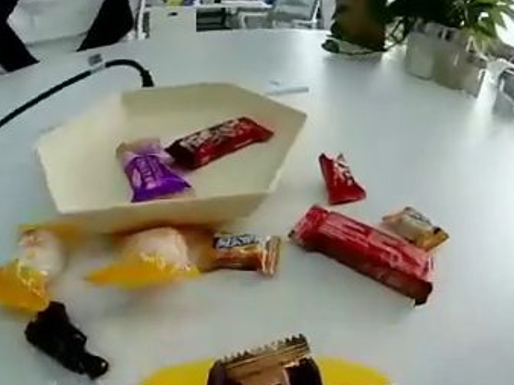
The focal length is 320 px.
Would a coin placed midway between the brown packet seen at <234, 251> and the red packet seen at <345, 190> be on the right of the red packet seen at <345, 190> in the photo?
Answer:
No
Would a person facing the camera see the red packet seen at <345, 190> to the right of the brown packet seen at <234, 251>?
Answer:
No
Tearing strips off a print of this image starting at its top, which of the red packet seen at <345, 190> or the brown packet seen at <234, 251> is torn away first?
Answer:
The red packet
